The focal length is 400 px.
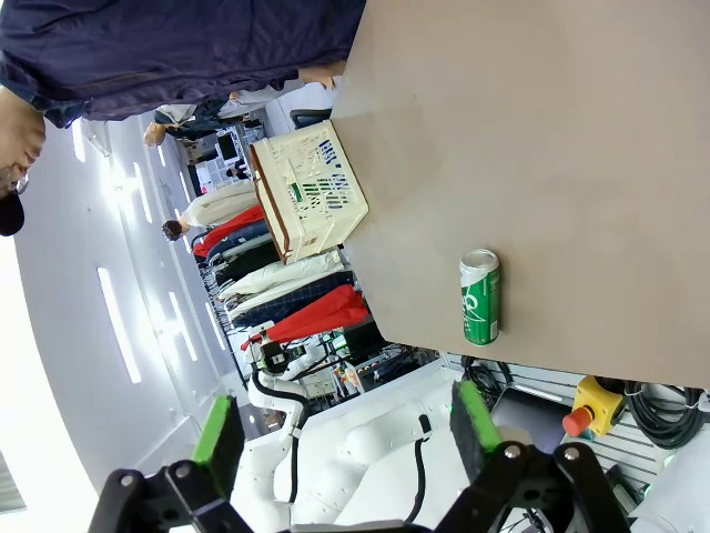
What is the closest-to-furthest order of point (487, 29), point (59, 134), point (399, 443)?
point (487, 29)
point (399, 443)
point (59, 134)

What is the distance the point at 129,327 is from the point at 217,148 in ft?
10.129

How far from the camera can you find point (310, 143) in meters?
0.892

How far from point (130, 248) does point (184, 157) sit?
6.373ft

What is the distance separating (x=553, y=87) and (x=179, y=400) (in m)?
4.886

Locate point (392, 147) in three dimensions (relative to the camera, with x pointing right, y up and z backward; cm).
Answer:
(6.5, 22.3, -67.0)

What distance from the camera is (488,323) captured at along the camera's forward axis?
1.718ft

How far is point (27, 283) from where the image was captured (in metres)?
1.862

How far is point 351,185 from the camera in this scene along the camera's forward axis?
90.6 cm

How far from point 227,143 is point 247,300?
4.030m

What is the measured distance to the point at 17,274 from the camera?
70.11 inches

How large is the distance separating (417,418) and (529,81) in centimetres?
92.6

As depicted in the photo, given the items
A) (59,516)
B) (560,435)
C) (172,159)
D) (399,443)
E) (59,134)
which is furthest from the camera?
(172,159)

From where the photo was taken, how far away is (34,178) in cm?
224.1

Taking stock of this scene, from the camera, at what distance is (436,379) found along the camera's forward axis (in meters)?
2.250

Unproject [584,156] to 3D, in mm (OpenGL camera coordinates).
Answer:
(203, 105, -301)

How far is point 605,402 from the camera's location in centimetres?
48.7

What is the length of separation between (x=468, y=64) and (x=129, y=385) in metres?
3.551

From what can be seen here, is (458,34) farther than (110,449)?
No

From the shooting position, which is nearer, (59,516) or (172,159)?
(59,516)

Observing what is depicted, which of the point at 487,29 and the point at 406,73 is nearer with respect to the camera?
the point at 487,29

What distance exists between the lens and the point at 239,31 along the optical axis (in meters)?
0.544

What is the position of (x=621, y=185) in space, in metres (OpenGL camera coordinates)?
(0.221, 0.073, -0.272)
